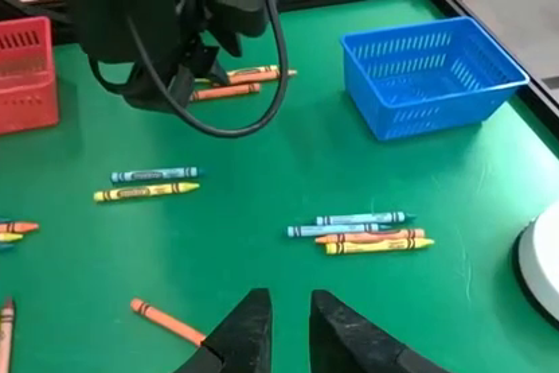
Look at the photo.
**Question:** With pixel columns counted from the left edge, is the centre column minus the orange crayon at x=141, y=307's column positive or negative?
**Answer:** Positive.

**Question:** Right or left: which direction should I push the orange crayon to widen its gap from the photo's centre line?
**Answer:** Left.

